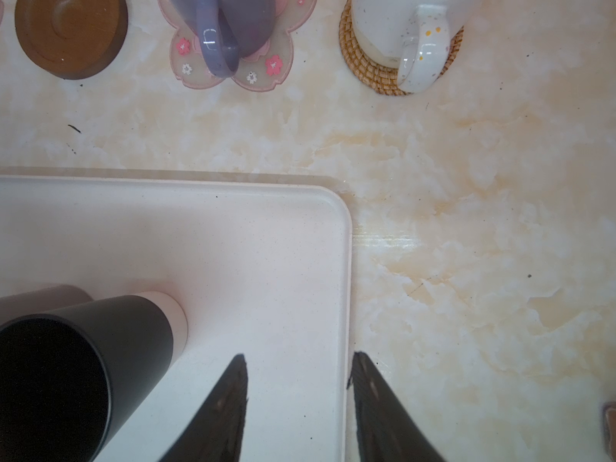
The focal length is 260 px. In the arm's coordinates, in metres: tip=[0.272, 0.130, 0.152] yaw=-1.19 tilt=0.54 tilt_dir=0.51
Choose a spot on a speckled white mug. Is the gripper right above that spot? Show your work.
Speckled white mug: at (404, 31)
Going straight down, the gripper lands at: (309, 295)
Offset right in the picture ≈ 0.064 m
Offset up in the picture ≈ 0.175 m
Picture right, in the arm's axes = (cos(yaw), sin(yaw)) = (cos(-1.19), sin(-1.19)) = (0.372, -0.928)
Picture up, in the arm's axes = (-sin(yaw), cos(yaw)) = (0.928, 0.372)
Move = offset right × picture right + offset up × picture up = 0.064 × (0.372, -0.928) + 0.175 × (0.928, 0.372) = (0.186, 0.006) m
New position = tip + move = (0.272, 0.130) + (0.186, 0.006) = (0.458, 0.136) m
Distance to move = √(0.186² + 0.006²) = 0.186 m
Lined up (within 0.02 m)? 0.186 ≥ 0.02, so no
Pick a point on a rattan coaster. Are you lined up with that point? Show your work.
Rattan coaster: at (378, 76)
Going straight down, the gripper lands at: (309, 295)
Offset right in the picture ≈ 0.061 m
Offset up in the picture ≈ 0.181 m
Picture right, in the arm's axes = (cos(yaw), sin(yaw)) = (cos(-1.19), sin(-1.19)) = (0.372, -0.928)
Picture up, in the arm's axes = (-sin(yaw), cos(yaw)) = (0.928, 0.372)
Move = offset right × picture right + offset up × picture up = 0.061 × (0.372, -0.928) + 0.181 × (0.928, 0.372) = (0.191, 0.011) m
New position = tip + move = (0.272, 0.130) + (0.191, 0.011) = (0.463, 0.141) m
Distance to move = √(0.191² + 0.011²) = 0.191 m
Lined up (within 0.02 m)? 0.191 ≥ 0.02, so no
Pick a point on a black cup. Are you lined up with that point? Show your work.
Black cup: at (34, 408)
Going straight down, the gripper lands at: (309, 295)
Offset right in the picture ≈ -0.170 m
Offset up in the picture ≈ -0.054 m
Picture right, in the arm's axes = (cos(yaw), sin(yaw)) = (cos(-1.19), sin(-1.19)) = (0.372, -0.928)
Picture up, in the arm's axes = (-sin(yaw), cos(yaw)) = (0.928, 0.372)
Move = offset right × picture right + offset up × picture up = -0.170 × (0.372, -0.928) + (-0.054) × (0.928, 0.372) = (-0.113, 0.138) m
New position = tip + move = (0.272, 0.130) + (-0.113, 0.138) = (0.159, 0.268) m
Distance to move = √((-0.113)² + 0.138²) = 0.178 m
Lined up (within 0.02 m)? 0.178 ≥ 0.02, so no
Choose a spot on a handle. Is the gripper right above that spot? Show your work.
Handle: at (427, 41)
Going straight down, the gripper lands at: (309, 295)
Offset right in the picture ≈ 0.068 m
Offset up in the picture ≈ 0.149 m
Picture right, in the arm's axes = (cos(yaw), sin(yaw)) = (cos(-1.19), sin(-1.19)) = (0.372, -0.928)
Picture up, in the arm's axes = (-sin(yaw), cos(yaw)) = (0.928, 0.372)
Move = offset right × picture right + offset up × picture up = 0.068 × (0.372, -0.928) + 0.149 × (0.928, 0.372) = (0.164, -0.008) m
New position = tip + move = (0.272, 0.130) + (0.164, -0.008) = (0.436, 0.122) m
Distance to move = √(0.164² + (-0.008)²) = 0.164 m
Lined up (within 0.02 m)? 0.164 ≥ 0.02, so no
